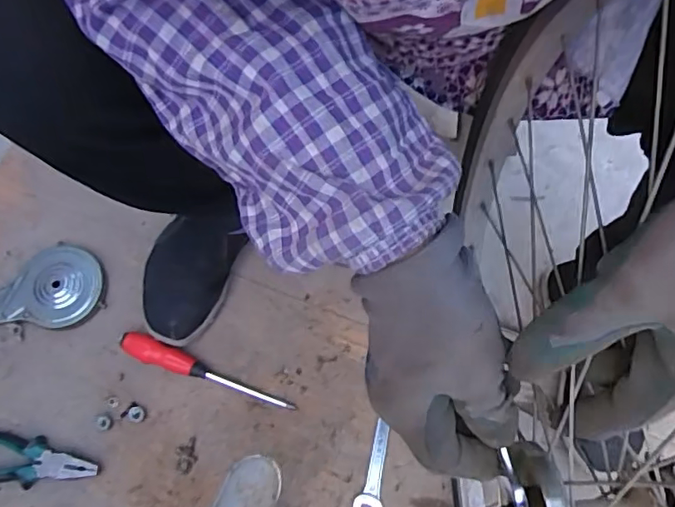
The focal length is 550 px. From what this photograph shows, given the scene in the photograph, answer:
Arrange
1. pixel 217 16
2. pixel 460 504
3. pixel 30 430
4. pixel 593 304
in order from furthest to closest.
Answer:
pixel 30 430
pixel 460 504
pixel 217 16
pixel 593 304

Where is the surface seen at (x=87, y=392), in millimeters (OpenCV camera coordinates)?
(-305, 171, 662)

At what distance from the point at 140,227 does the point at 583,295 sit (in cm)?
63.7

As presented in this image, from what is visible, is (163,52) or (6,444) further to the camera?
(6,444)

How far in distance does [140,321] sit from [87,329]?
0.067m

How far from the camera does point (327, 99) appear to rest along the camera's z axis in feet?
0.829

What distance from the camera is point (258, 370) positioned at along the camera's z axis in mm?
671

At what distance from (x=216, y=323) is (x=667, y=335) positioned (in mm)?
541

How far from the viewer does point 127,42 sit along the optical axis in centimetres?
26.5

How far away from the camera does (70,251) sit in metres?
0.727

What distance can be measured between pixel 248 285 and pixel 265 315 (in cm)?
4.6

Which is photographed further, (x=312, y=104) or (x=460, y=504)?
(x=460, y=504)

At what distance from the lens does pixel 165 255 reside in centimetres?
68.0

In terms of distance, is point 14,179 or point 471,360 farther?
point 14,179

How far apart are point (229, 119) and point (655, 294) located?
8.17 inches

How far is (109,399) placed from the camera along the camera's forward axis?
25.79 inches

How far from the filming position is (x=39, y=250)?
0.725 m

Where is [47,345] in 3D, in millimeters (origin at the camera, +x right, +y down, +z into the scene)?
(-366, 117, 688)

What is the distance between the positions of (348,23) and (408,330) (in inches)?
5.94

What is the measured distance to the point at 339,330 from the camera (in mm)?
688

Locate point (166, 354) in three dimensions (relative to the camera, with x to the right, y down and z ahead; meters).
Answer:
(-0.204, 0.121, 0.650)

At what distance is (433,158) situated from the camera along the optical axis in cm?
29.0

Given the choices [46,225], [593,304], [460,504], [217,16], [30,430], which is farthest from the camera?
[46,225]
